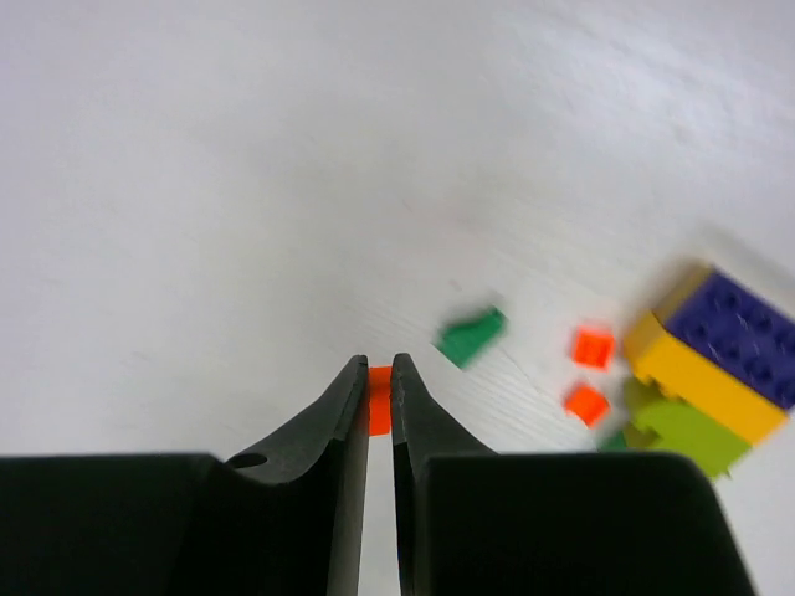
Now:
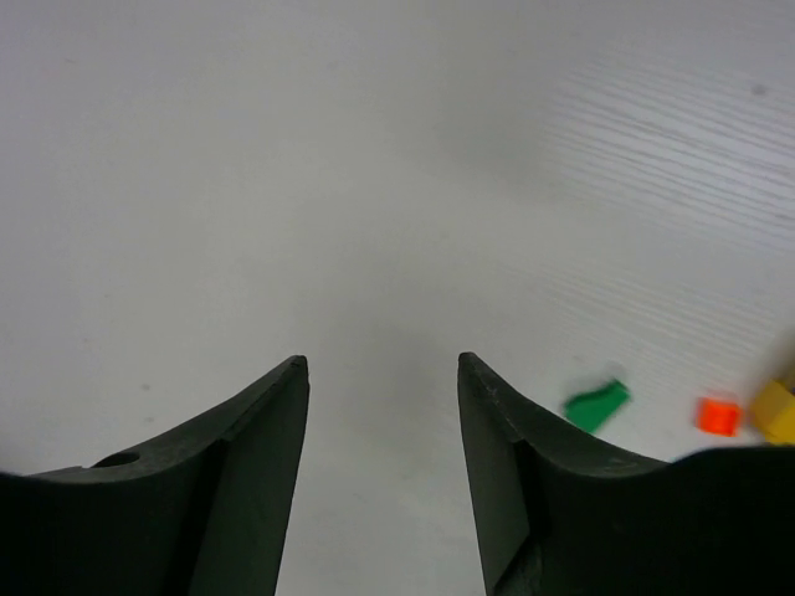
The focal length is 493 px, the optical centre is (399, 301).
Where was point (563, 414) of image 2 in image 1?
[436, 342]
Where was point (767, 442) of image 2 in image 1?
[633, 377]
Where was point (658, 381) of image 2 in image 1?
[536, 310]
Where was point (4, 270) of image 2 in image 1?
out of view
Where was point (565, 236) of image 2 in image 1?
[446, 141]
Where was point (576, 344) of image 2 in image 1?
[453, 267]
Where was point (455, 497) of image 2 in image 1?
hidden
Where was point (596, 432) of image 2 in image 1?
[468, 368]
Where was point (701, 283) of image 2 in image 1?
[588, 203]
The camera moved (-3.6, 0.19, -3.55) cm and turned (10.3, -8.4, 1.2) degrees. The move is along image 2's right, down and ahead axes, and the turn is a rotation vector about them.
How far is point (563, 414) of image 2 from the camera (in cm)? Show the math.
Same point in image 1: (436, 342)
Lens distortion: small
Without the rotation = (436, 342) rotated by (-10.3, 8.4, -1.2) degrees = (515, 434)
Disparity in x = 515 - 563 = -48 px
Pixels from centre = 515 - 399 = 116 px
Depth = (focal length * move right - pixels from centre * move ahead) / disparity = (493 * (-3.6) - 116 * (-3.55)) / (-48) = (-1774.8 - (-411.8)) / (-48) = -1363 / (-48) = 28.4 cm
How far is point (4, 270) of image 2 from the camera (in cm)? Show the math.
Same point in image 1: out of view, so can't triangulate
Estimated depth: about 43.4 cm
